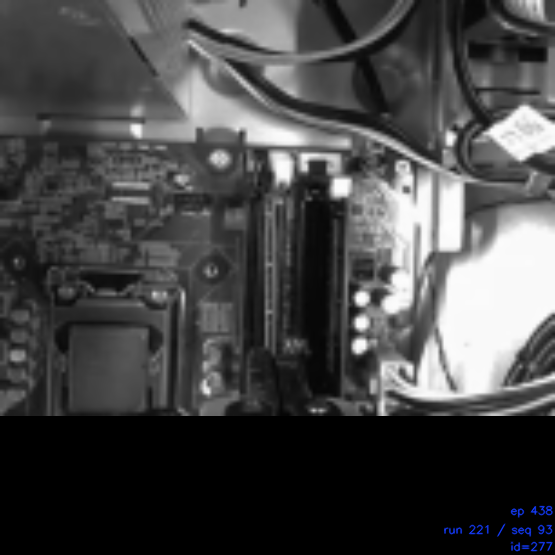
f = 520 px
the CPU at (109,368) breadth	1.2 in.
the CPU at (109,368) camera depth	7.7 in.
